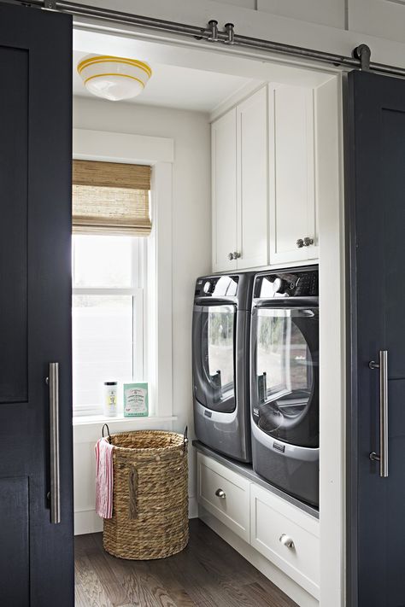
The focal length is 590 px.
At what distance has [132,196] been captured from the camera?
3645 millimetres

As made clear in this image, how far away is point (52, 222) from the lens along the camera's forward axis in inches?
61.0

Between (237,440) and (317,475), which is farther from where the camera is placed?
(237,440)

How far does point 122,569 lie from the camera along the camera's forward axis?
3.00 metres

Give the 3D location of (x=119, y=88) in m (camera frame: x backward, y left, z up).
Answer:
(-2.55, 0.36, 0.93)

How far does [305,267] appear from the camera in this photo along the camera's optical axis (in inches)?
97.3

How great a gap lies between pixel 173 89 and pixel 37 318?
2.24 meters

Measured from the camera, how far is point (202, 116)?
12.3 ft

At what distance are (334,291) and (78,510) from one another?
2.23 m

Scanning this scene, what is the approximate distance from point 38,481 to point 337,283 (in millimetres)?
1117

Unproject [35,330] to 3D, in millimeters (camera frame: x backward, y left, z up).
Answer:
(-1530, 434, -71)

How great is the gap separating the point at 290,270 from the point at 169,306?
1.23 m

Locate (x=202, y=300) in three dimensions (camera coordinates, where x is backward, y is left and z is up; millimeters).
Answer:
(-3500, -3, 15)

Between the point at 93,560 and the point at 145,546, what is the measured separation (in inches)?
11.3

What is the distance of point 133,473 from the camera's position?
3.09 meters

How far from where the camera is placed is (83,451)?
11.3 feet

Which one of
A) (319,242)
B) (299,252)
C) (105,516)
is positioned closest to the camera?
(319,242)

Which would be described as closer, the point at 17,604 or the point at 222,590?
the point at 17,604

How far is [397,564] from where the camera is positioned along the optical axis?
1959mm

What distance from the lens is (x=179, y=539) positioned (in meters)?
3.17

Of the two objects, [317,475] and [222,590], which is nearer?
[317,475]

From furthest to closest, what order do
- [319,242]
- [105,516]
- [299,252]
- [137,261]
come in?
[137,261] → [105,516] → [299,252] → [319,242]

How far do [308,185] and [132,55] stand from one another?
3.46ft
